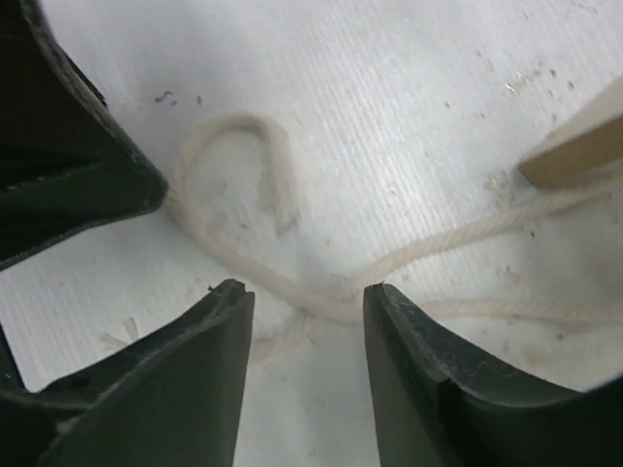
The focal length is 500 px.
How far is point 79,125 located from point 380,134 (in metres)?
0.129

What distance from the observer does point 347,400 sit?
21.4 cm

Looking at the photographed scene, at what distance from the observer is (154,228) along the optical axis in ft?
0.730

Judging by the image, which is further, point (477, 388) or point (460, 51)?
point (460, 51)

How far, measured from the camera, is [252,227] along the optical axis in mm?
220

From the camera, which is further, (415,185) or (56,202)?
(415,185)

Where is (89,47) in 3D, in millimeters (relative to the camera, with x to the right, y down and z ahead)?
(-101, -85, 228)

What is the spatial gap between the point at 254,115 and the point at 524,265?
0.436ft

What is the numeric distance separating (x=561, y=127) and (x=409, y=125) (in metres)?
0.062

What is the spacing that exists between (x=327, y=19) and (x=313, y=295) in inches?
4.79

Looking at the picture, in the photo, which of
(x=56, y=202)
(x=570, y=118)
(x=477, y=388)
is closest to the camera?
(x=477, y=388)

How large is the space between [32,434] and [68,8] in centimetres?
24.0

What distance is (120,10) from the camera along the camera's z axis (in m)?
0.227

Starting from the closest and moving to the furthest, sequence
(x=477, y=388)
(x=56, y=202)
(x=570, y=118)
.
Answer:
(x=477, y=388) < (x=56, y=202) < (x=570, y=118)

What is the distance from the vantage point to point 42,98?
4.42 inches

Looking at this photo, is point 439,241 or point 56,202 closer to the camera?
point 56,202

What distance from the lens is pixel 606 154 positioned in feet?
0.484

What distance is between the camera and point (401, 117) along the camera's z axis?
0.712ft

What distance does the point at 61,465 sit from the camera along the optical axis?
0.150 feet

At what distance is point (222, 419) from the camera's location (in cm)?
10.2

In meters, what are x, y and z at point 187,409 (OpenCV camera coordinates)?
(-0.018, 0.026, 0.074)

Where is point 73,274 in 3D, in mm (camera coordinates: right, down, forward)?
(-106, 18, 224)

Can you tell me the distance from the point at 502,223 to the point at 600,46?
88 mm
